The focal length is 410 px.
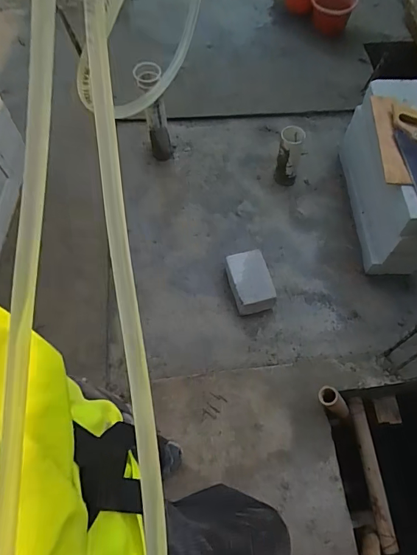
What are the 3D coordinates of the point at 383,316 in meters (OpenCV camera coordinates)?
(0.651, 0.144, 1.442)

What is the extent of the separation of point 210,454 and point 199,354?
0.323 m

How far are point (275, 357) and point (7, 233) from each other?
114.6cm

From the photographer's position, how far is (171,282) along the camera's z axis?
1.555 m

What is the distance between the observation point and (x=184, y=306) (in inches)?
59.37

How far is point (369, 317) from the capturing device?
1451 millimetres

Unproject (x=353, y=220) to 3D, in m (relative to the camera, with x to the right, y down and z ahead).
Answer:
(0.611, -0.238, 1.653)

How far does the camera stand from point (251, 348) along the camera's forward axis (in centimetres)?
141.3

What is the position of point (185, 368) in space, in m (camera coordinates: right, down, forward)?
(-0.072, 0.303, 1.357)

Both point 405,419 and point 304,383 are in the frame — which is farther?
point 405,419

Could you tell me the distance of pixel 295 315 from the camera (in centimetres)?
146.7

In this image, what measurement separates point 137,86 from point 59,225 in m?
0.598

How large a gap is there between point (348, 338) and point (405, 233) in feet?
1.411

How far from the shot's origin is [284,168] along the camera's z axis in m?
1.635

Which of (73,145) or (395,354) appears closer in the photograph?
(395,354)

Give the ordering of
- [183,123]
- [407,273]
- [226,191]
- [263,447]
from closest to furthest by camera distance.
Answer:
[263,447] < [407,273] < [226,191] < [183,123]

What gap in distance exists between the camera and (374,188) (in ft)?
4.777

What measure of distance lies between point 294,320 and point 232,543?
38.61 inches

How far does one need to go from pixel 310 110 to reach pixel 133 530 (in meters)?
1.871

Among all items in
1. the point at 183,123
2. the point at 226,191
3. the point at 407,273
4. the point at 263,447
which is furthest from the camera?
the point at 183,123

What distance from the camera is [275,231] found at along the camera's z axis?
1.633 metres

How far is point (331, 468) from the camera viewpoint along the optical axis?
1.195 m

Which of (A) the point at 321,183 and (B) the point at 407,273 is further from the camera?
(A) the point at 321,183
